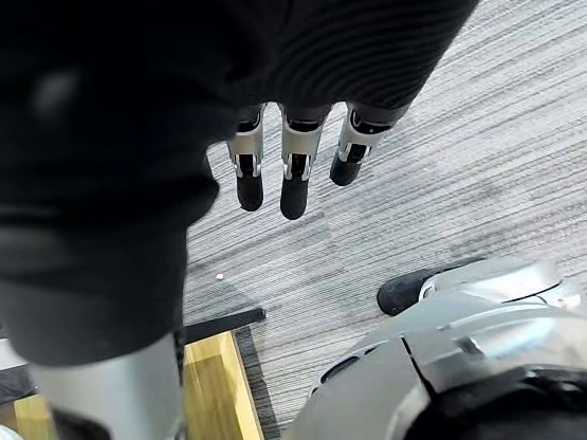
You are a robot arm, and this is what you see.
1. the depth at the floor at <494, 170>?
0.514 m
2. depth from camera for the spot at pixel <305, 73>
0.070 m
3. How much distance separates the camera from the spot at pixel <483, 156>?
0.520 m
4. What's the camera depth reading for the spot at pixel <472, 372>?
0.117 m
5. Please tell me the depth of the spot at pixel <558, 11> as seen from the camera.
0.508 m
